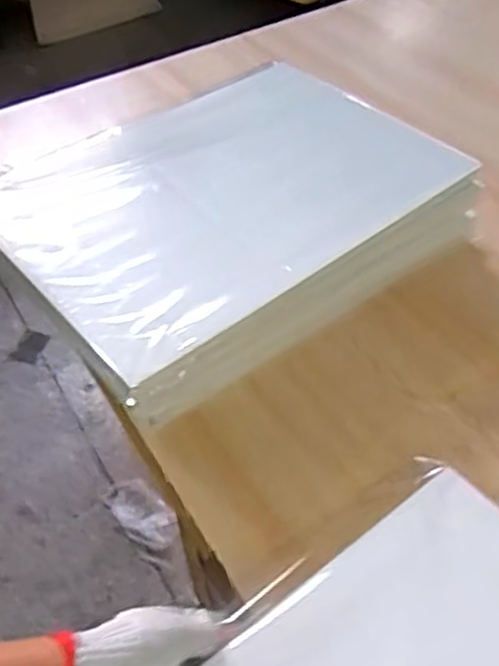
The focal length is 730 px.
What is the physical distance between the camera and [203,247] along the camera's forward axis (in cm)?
64.5

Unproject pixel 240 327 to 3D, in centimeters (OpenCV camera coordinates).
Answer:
(-0.8, -0.5, 60.9)

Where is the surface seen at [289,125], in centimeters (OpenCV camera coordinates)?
(4.3, -22.1, 76.8)

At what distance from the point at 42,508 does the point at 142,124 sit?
1.018 metres

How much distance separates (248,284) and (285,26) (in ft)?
2.468

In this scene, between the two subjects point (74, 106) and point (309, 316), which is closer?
point (309, 316)

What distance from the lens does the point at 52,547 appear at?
1574 millimetres

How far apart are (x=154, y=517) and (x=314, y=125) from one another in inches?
39.35

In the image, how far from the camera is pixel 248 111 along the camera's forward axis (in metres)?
0.788

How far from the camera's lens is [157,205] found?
2.235ft

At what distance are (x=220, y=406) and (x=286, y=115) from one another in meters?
0.331

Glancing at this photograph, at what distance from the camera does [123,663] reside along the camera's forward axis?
44.1 cm

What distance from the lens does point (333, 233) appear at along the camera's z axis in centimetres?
66.0

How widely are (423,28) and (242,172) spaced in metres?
0.608

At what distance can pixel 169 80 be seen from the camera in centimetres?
114.2

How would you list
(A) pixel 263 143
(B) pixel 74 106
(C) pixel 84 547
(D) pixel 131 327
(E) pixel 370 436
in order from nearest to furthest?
(D) pixel 131 327 < (E) pixel 370 436 < (A) pixel 263 143 < (B) pixel 74 106 < (C) pixel 84 547

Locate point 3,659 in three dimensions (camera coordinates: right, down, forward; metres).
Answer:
(-0.140, 0.186, 0.419)

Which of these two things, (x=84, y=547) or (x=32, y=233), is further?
(x=84, y=547)

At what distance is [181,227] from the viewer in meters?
0.661

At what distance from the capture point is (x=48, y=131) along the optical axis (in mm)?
1102

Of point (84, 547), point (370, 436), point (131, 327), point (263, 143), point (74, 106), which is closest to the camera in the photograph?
point (131, 327)

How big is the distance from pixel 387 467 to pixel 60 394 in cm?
126.6

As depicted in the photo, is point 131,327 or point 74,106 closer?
point 131,327
